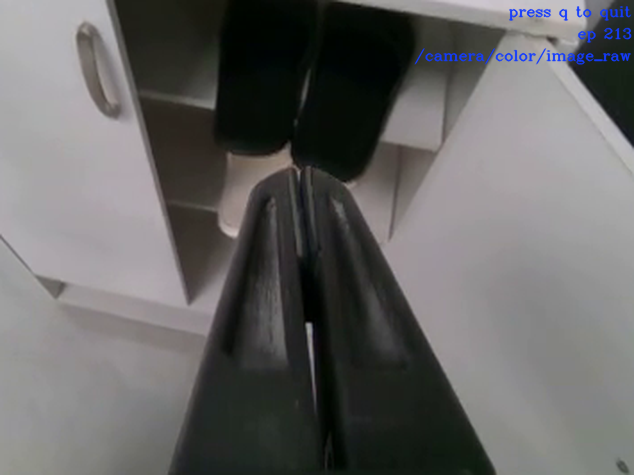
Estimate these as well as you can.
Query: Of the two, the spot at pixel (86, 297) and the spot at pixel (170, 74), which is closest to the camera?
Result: The spot at pixel (170, 74).
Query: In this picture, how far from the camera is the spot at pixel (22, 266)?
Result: About 99.5 cm.
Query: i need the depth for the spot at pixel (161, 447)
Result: About 89.8 cm.
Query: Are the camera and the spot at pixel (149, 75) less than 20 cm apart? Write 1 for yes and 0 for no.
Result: 0
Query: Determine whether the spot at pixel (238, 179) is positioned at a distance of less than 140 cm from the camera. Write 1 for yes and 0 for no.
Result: 1
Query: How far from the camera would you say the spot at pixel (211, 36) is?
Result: About 58.8 cm.
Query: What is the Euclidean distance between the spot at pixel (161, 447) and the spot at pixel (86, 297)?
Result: About 28.3 cm.
